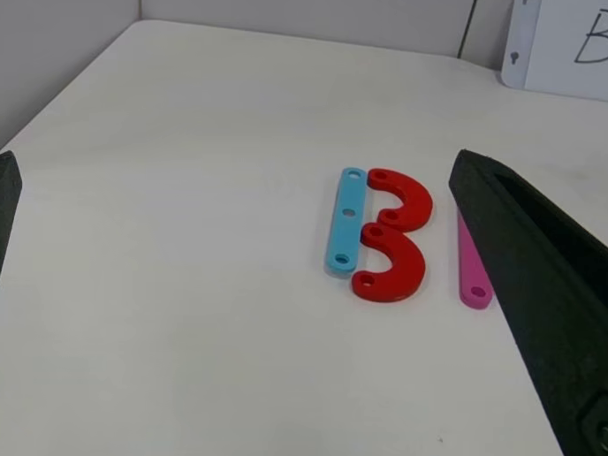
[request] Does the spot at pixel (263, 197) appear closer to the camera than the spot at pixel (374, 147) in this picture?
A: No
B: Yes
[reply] B: Yes
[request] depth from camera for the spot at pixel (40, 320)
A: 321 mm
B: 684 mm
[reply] A: 321 mm
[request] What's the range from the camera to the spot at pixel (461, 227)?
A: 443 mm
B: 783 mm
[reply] A: 443 mm
